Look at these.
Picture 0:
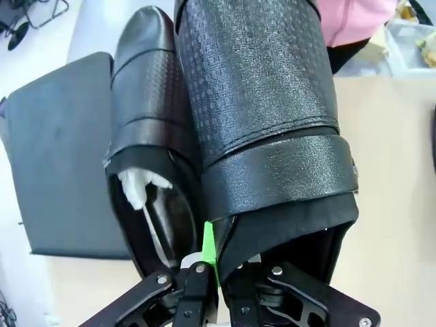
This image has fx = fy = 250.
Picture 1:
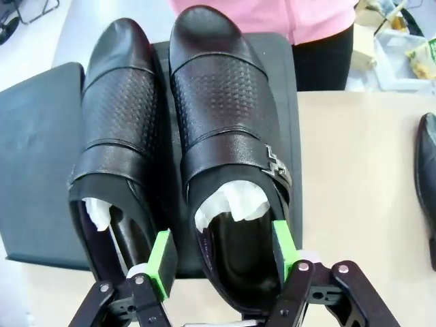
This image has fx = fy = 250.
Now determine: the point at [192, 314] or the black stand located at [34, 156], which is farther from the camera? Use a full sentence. Of the two, the point at [192, 314] and the black stand located at [34, 156], the farther is the point at [192, 314].
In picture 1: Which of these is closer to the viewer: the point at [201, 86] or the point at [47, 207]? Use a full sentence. Comparing the point at [201, 86] and the point at [47, 207], the smaller distance from the camera belongs to the point at [201, 86].
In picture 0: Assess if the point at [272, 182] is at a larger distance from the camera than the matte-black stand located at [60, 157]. No.
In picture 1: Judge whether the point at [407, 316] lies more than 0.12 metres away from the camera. Yes.
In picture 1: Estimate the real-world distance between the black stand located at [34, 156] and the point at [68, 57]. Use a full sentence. Taking depth into account, the black stand located at [34, 156] and the point at [68, 57] are 1.658 metres apart.
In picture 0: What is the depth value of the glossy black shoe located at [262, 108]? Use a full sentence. The glossy black shoe located at [262, 108] sits 0.099 metres from the camera.
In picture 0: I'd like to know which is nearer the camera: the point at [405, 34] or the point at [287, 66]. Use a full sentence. Of the two, the point at [405, 34] and the point at [287, 66], the one nearest the camera is the point at [287, 66].
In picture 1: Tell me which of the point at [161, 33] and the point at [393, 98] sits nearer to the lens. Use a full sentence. Out of the point at [161, 33] and the point at [393, 98], closest to the camera is the point at [393, 98].
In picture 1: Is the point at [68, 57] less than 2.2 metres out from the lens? Yes.
